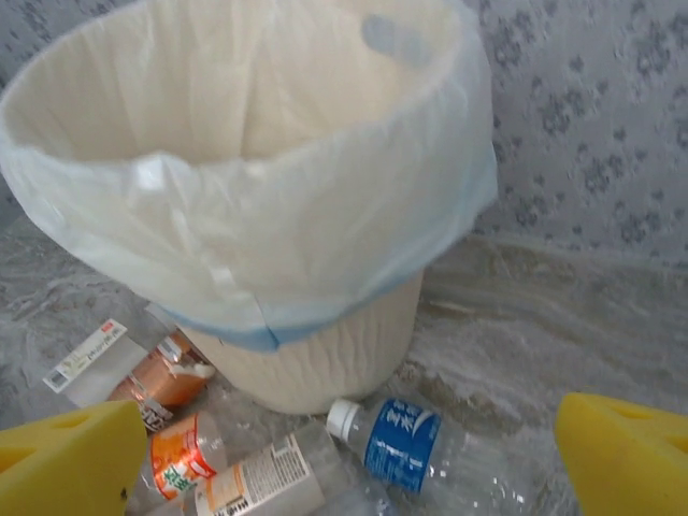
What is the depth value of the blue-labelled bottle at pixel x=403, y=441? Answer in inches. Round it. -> 12 in
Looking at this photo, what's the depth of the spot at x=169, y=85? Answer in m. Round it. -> 0.35 m
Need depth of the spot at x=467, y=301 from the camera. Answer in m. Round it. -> 0.47 m
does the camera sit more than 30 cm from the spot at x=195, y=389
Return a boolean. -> true
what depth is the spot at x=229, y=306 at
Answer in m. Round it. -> 0.22 m
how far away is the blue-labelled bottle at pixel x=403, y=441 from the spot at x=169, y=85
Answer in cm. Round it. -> 34 cm
